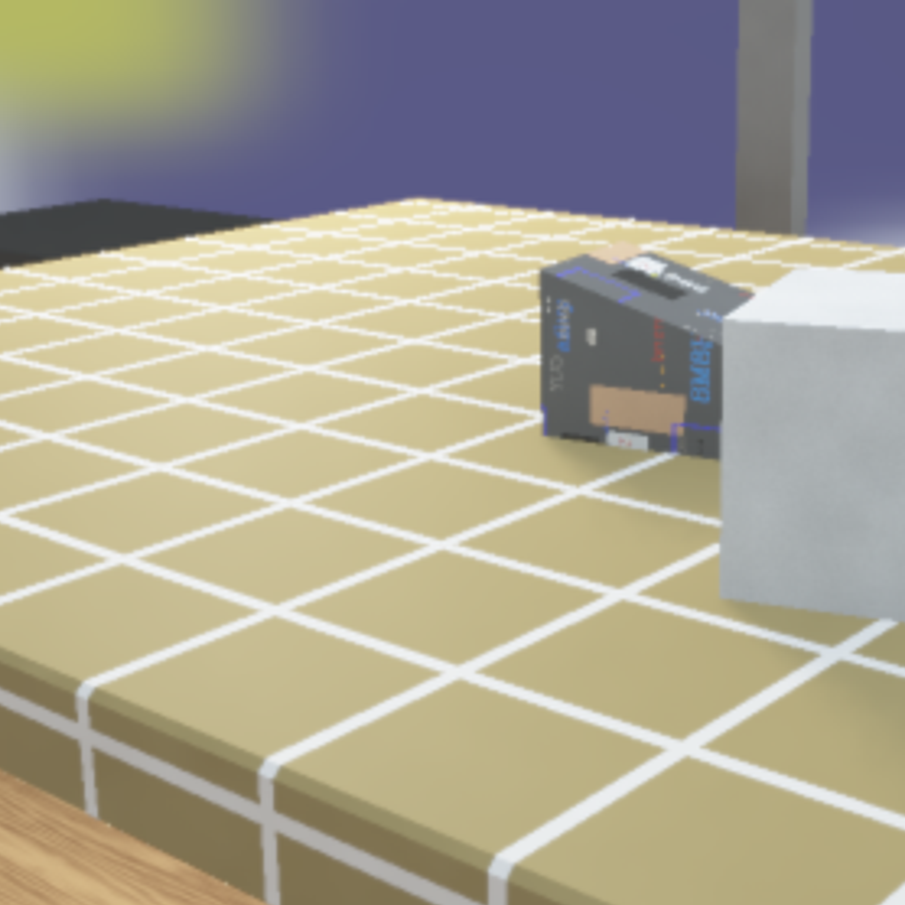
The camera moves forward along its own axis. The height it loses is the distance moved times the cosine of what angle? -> 74 deg.
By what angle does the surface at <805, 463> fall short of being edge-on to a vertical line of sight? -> 0 deg.
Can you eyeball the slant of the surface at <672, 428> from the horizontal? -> 90 deg.
